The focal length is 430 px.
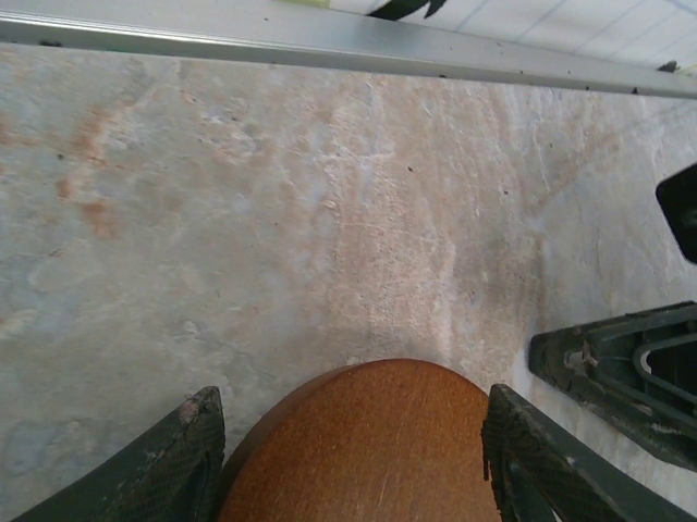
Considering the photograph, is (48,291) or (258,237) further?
(258,237)

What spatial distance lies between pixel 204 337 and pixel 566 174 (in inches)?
7.99

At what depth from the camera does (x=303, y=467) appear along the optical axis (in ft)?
0.311

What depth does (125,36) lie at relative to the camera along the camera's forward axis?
0.398 feet

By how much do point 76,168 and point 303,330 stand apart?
2.67 inches

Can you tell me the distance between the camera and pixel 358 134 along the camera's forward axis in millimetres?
150

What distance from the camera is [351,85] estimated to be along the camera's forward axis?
15.4cm

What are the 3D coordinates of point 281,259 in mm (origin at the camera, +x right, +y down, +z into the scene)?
(-18, -1, 120)

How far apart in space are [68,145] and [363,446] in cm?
9.9

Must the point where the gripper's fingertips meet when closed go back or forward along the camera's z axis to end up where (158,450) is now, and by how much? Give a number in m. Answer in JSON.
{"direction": "back", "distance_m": 0.028}

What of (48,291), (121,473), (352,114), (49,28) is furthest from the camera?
(352,114)

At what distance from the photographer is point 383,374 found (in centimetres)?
11.2

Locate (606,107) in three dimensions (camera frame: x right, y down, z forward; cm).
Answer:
(17.0, -10.3, 27.8)

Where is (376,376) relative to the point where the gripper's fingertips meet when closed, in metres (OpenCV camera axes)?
(0.006, -0.004, 0.015)

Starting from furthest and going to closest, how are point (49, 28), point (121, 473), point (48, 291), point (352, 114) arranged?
point (352, 114)
point (49, 28)
point (48, 291)
point (121, 473)

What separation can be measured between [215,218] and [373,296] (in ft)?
0.173

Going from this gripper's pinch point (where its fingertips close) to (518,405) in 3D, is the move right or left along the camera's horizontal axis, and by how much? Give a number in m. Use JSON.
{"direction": "right", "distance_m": 0.031}

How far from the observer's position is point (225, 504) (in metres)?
0.085

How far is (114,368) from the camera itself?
0.300 feet

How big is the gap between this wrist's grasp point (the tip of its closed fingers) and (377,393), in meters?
0.014

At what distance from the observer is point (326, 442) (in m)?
0.098

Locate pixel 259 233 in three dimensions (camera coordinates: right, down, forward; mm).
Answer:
(-24, -8, 119)

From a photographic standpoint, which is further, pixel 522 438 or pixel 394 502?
pixel 394 502

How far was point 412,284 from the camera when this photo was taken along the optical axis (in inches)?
5.66

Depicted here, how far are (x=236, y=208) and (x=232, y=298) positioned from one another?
0.083ft

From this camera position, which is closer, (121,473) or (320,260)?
(121,473)

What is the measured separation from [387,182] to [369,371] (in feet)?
0.229
